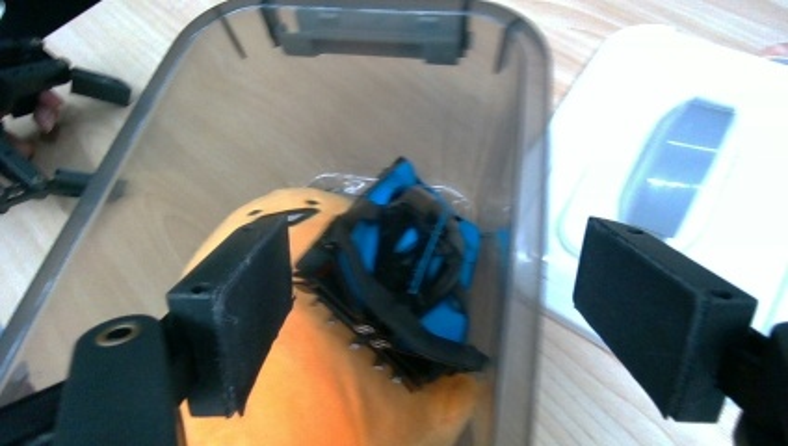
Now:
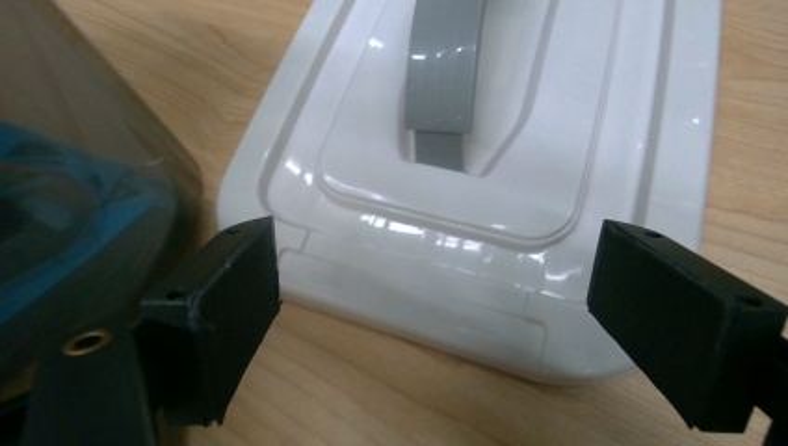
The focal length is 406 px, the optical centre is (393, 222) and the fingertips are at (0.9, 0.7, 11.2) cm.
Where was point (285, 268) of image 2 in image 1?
[543, 289]
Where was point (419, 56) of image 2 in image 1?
[651, 180]
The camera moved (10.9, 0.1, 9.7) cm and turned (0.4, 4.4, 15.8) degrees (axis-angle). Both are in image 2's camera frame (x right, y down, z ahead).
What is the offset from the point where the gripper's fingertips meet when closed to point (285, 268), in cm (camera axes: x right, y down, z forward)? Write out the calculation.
Match in image 1: (543, 289)
Lens distortion: small
Corrected for the turn = (543, 289) rotated by (-0.4, -4.4, -15.8) degrees = (521, 252)
Disparity in x = 521 - 285 = 236 px
Pixels from centre = 521 - 393 = 128 px
Depth = (focal length × move right - pixels from centre × move ahead) / disparity = (406 × 10.9 - 128 × 9.7) / 236 = (4425.4 - 1241.6) / 236 = 3183.8 / 236 = 13.5 cm
Right of the camera = (x - centre x) × depth / focal length = (285 - 393) × 13.5 / 406 = -3.6 cm
Down from the camera = (y - centre y) × depth / focal length = (268 - 222) × 13.5 / 406 = 1.5 cm
From the fingertips = (right, down, depth) - fingertips = (-3.6, 1.5, 13.5) - (0.9, 0.7, 11.2) = (-4.5, 0.8, 2.3) cm
Is that point where the fingertips would close? no
